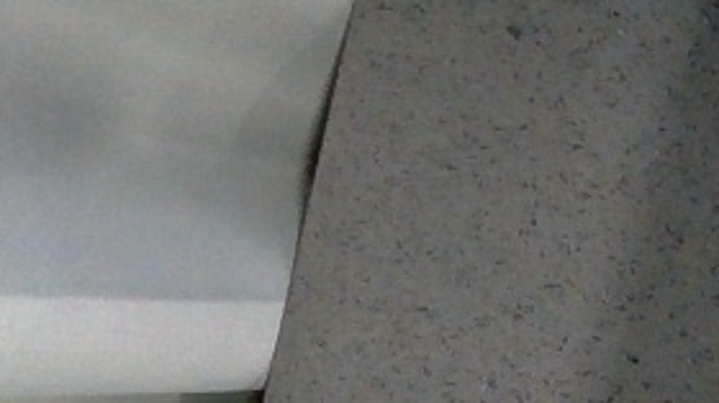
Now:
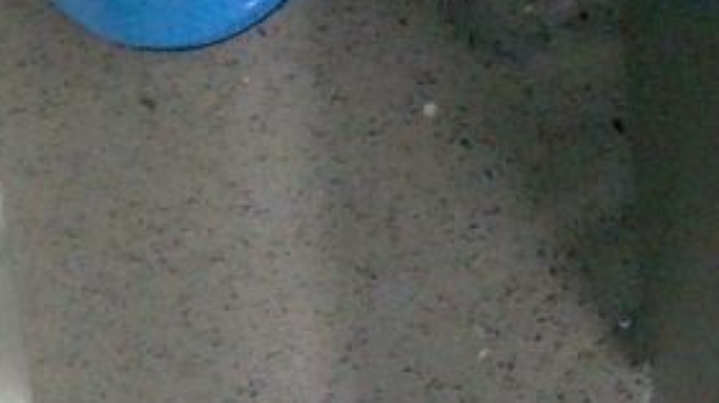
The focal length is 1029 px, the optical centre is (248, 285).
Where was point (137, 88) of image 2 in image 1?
[509, 15]
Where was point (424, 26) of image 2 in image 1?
out of view
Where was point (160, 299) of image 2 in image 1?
[457, 208]
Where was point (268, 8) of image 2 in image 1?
out of view
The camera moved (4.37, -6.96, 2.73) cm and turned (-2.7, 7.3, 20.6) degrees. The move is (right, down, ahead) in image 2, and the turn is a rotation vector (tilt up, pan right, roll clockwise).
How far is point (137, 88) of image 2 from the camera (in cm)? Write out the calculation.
Match in image 1: (509, 15)
Lens distortion: small
With the camera's turn undone = (509, 15) rotated by (2.7, -7.3, -20.6) degrees = (260, -83)
Parallax in y = -83 - 88 = -171 px
Pixels from centre = -83 - 285 = -368 px
Depth = (focal length × move down - pixels from centre × move ahead) / parallax = (1029 × (-6.96) - (-368) × 2.73) / (-171) = (-7161.84 - (-1004.64)) / (-171) = -6157.2 / (-171) = 36.0 cm
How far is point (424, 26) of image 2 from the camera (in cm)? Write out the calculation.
Match in image 1: out of view, so can't triangulate
Estimated depth ≈ 30.1 cm
